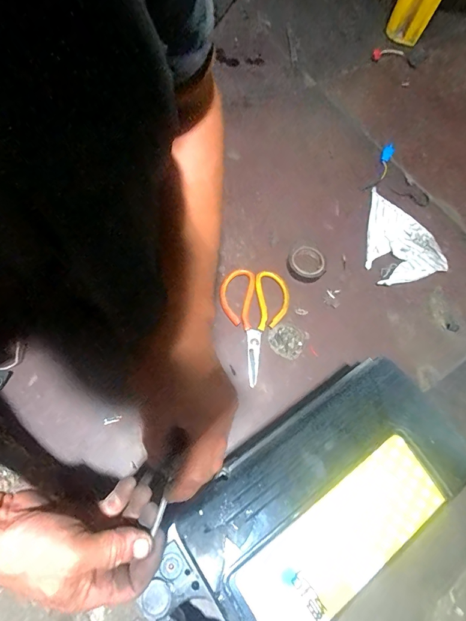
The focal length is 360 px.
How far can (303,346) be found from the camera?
1.722 ft

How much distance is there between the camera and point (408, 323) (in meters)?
0.555

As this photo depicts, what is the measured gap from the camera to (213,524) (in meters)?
0.335

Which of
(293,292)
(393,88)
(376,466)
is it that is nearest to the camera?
(376,466)

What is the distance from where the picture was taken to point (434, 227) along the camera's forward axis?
25.61 inches

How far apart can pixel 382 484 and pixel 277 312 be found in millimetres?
259

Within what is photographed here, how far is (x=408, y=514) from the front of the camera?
35.3 cm

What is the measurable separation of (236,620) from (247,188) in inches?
23.66

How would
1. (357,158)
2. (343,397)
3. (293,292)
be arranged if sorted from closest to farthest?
1. (343,397)
2. (293,292)
3. (357,158)

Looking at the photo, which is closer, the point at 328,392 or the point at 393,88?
the point at 328,392

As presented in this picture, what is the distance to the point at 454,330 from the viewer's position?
0.558 meters

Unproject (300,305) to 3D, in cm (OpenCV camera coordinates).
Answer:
(10.4, -0.7, 54.8)

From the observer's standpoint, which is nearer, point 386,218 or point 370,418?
point 370,418

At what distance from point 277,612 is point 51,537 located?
0.681 ft

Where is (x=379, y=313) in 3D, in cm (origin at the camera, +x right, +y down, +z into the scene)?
(22.8, 0.5, 55.6)

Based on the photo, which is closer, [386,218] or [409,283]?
[409,283]

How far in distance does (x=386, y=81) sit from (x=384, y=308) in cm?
67.0

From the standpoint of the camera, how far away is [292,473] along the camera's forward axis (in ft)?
1.172

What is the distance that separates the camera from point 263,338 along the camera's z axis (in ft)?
1.700

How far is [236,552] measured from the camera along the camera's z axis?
326 millimetres

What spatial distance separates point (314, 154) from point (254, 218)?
23.3 centimetres

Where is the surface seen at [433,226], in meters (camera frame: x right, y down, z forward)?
(0.367, -0.154, 0.652)

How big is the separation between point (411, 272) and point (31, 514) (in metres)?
0.591
